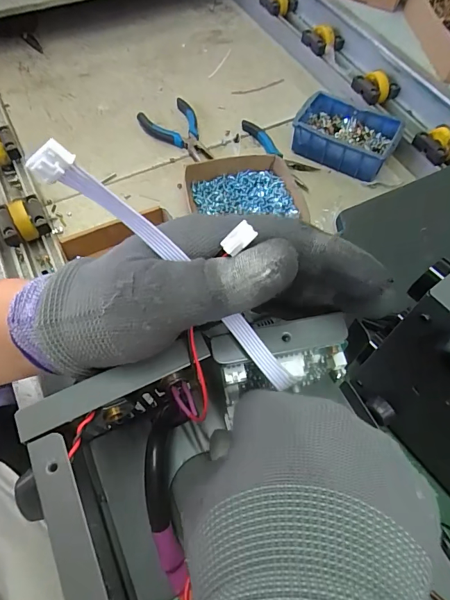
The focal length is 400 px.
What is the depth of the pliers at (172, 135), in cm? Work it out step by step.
Opposite edges: (180, 98), (205, 157)
True size parallel to the image plane ≈ 10.2 cm
Size in pixels = sqrt((205 - 180)^2 + (157 - 98)^2) = 64 px
Depth = focal length * true size / size in pixels = 400 * 10.2 / 64 = 63.7 cm
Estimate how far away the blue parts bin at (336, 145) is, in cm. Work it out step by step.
Opposite edges: (295, 116), (390, 154)
True size parallel to the image plane ≈ 15.6 cm
Size in pixels = sqrt((390 - 295)^2 + (154 - 116)^2) = 102 px
Depth = focal length * true size / size in pixels = 400 * 15.6 / 102 = 61.2 cm
